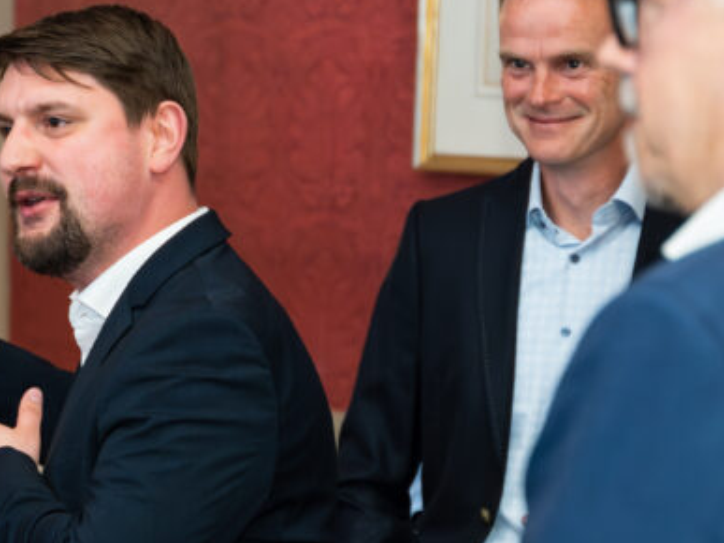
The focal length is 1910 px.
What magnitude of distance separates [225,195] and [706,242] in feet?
11.7

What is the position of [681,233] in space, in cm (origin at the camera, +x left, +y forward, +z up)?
(-20, 121, 2)

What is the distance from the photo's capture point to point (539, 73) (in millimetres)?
2520

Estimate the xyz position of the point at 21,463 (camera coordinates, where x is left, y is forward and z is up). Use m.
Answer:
(0.34, 1.89, -0.19)

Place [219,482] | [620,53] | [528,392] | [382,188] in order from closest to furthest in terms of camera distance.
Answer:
[620,53]
[219,482]
[528,392]
[382,188]

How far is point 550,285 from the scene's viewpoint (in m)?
2.50

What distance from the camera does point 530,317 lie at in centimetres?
249

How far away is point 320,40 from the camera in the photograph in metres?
4.62

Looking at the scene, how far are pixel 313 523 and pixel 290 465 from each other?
0.24 ft

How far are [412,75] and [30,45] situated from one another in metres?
2.48

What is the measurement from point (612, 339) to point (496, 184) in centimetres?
148

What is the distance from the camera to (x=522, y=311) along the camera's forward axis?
8.19ft

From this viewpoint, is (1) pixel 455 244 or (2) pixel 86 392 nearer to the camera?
(2) pixel 86 392

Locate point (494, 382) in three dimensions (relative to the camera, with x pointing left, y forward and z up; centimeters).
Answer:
(-17, 245, -14)

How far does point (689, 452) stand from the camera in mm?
1067

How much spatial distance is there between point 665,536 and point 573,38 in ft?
5.01

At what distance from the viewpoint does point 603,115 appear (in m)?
2.49

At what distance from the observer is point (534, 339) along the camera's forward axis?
97.7 inches

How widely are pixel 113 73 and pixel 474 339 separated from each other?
2.11ft

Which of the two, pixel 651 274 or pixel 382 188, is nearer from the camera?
pixel 651 274

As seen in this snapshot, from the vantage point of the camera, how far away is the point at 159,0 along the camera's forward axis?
4.79 meters

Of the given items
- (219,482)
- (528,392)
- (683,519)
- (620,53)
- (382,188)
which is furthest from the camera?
(382,188)
